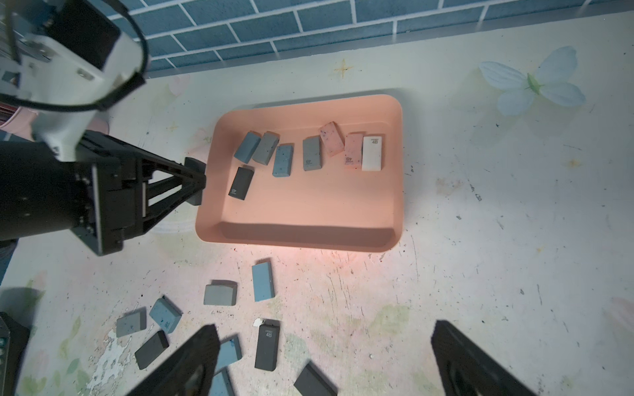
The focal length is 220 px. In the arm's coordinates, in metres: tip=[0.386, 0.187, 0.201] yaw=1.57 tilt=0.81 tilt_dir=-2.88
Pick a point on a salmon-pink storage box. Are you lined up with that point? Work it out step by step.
Salmon-pink storage box: at (335, 207)
Spot straight below the gripper: (361, 298)
Gap right in the image ≈ -0.028 m
Gap up in the image ≈ 0.110 m
Image right, in the arm's axes = (cos(yaw), sin(yaw)) = (cos(1.57), sin(1.57)) = (0.001, 1.000)
Image up, in the arm's axes = (-sin(yaw), cos(yaw)) = (-1.000, 0.001)
Move = gap right × image right + gap up × image up = -0.028 × (0.001, 1.000) + 0.110 × (-1.000, 0.001) = (-0.110, -0.028) m
Goal = tip + move = (0.386, 0.187) + (-0.110, -0.028) = (0.276, 0.159) m
Length of the move = √((-0.110)² + (-0.028)²) = 0.114 m
Lined up (within 0.02 m)? 0.114 ≥ 0.02, so no
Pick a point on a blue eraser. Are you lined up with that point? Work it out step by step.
Blue eraser: at (263, 274)
Spot straight below the gripper: (361, 298)
Gap right in the image ≈ -0.128 m
Gap up in the image ≈ 0.026 m
Image right, in the arm's axes = (cos(yaw), sin(yaw)) = (cos(1.57), sin(1.57)) = (0.001, 1.000)
Image up, in the arm's axes = (-sin(yaw), cos(yaw)) = (-1.000, 0.001)
Move = gap right × image right + gap up × image up = -0.128 × (0.001, 1.000) + 0.026 × (-1.000, 0.001) = (-0.026, -0.128) m
Goal = tip + move = (0.386, 0.187) + (-0.026, -0.128) = (0.360, 0.059) m
Length of the move = √((-0.026)² + (-0.128)²) = 0.131 m
Lined up (within 0.02 m)? 0.131 ≥ 0.02, so no
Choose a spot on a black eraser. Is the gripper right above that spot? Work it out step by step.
Black eraser: at (243, 178)
Spot straight below the gripper: (361, 298)
Gap right in the image ≈ -0.171 m
Gap up in the image ≈ 0.160 m
Image right, in the arm's axes = (cos(yaw), sin(yaw)) = (cos(1.57), sin(1.57)) = (0.001, 1.000)
Image up, in the arm's axes = (-sin(yaw), cos(yaw)) = (-1.000, 0.001)
Move = gap right × image right + gap up × image up = -0.171 × (0.001, 1.000) + 0.160 × (-1.000, 0.001) = (-0.160, -0.171) m
Goal = tip + move = (0.386, 0.187) + (-0.160, -0.171) = (0.226, 0.016) m
Length of the move = √((-0.160)² + (-0.171)²) = 0.234 m
Lined up (within 0.02 m)? 0.234 ≥ 0.02, so no
